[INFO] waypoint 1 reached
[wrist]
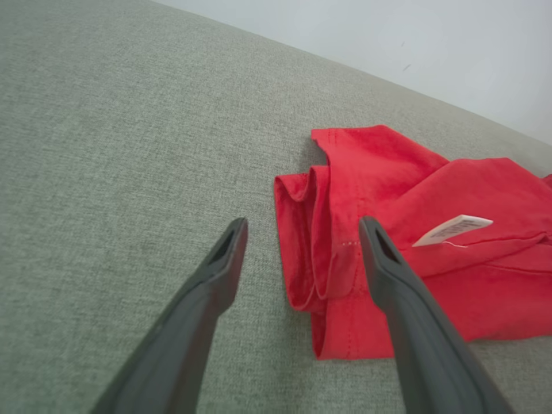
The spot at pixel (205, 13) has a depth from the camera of forty-seven centimetres.
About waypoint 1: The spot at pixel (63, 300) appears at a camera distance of eleven centimetres.
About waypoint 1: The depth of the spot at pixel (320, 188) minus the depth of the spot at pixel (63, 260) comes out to four centimetres.
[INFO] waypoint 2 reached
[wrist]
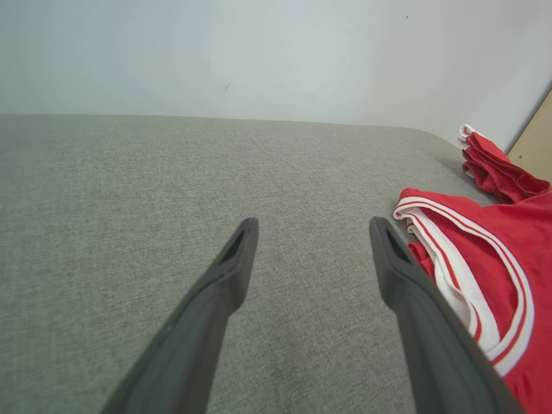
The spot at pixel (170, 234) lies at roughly eighteen centimetres from the camera.
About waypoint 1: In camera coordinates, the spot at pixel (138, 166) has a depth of fifteen centimetres.
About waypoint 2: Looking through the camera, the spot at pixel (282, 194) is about twenty-four centimetres away.
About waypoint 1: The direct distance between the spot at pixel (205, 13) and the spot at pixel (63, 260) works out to forty-nine centimetres.
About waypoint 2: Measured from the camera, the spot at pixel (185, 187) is twenty-one centimetres away.
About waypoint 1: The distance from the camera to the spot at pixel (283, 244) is fourteen centimetres.
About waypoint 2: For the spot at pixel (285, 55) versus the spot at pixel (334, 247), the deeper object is the spot at pixel (285, 55).
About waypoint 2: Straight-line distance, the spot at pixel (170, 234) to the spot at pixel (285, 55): forty-four centimetres.
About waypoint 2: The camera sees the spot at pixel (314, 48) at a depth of fifty-one centimetres.
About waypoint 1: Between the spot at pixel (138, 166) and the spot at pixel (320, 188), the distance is ten centimetres.
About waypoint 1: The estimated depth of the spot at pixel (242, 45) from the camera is twenty-nine centimetres.
